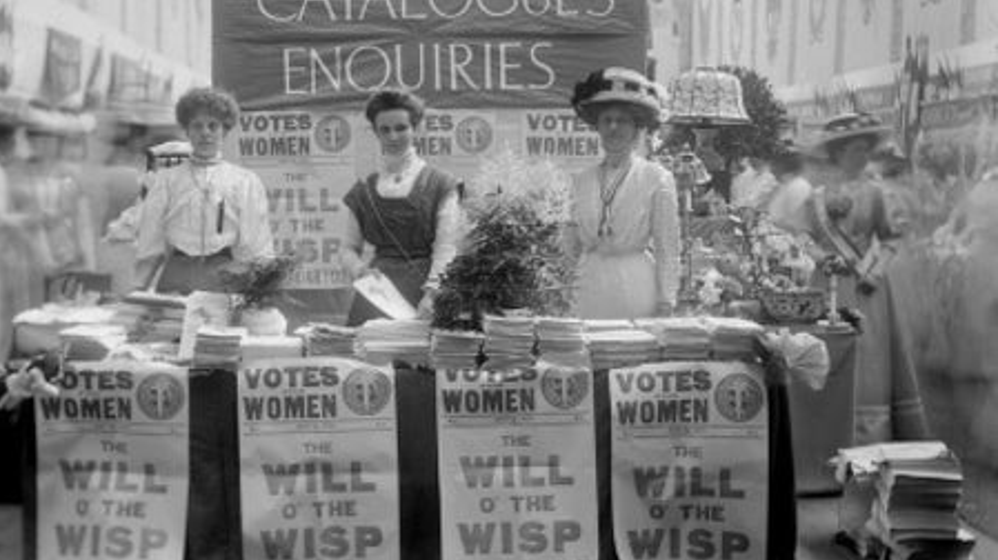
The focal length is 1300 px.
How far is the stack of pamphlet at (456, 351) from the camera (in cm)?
382.2
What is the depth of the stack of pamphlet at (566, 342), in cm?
381.8
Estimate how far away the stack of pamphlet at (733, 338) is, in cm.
388.7
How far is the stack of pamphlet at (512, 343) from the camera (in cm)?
380.5
